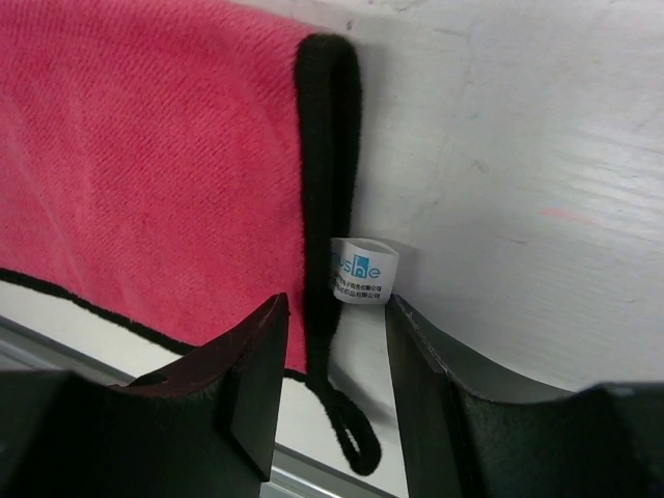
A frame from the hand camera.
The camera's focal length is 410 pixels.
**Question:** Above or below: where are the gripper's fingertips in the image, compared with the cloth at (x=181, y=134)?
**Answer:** below

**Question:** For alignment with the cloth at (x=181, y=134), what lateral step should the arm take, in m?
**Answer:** 0.05 metres left

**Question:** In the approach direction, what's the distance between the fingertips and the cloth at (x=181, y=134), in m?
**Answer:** 0.04 metres

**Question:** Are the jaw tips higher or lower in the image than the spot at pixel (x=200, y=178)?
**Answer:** lower

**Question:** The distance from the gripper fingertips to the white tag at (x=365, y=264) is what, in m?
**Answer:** 0.02 metres

